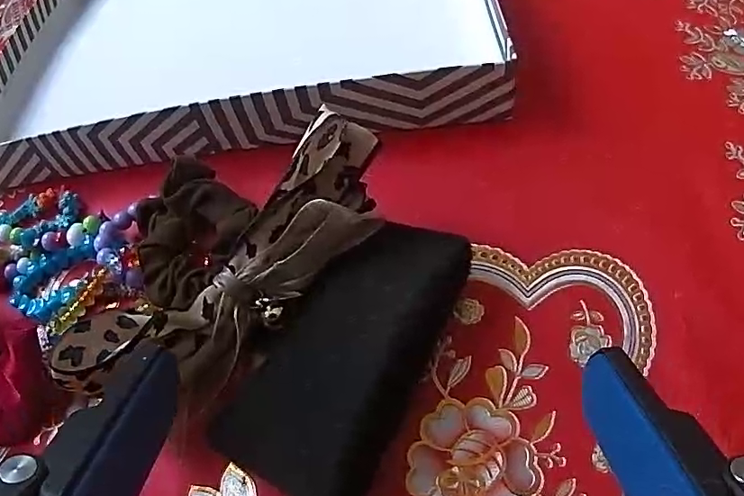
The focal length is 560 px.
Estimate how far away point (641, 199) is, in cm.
22.4
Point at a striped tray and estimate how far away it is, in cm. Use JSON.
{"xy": [42, 115], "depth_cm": 32.9}
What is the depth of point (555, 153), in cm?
24.6
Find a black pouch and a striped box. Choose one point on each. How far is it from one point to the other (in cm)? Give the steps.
Black pouch: pixel (313, 420), depth ≈ 16.1 cm
Striped box: pixel (448, 95), depth ≈ 24.5 cm
Difference in the image plane ≈ 12.6 cm
Depth difference = 24.5 - 16.1 = 8.4 cm
Distance = √(difference in the image plane² + depth difference²) = √(12.6² + 8.4²) = 15.1 cm
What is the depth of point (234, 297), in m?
0.196
